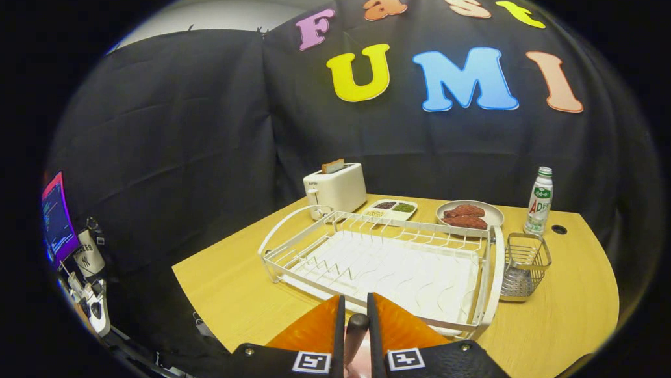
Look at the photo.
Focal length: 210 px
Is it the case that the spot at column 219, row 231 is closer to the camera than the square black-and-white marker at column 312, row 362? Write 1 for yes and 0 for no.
0
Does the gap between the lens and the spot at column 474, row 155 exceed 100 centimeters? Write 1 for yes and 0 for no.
0
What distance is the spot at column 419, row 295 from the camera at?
28 centimeters
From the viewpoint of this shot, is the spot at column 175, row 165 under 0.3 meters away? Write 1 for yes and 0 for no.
0
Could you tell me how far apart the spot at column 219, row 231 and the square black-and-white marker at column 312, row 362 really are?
114 centimeters
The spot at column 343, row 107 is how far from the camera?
91 centimeters
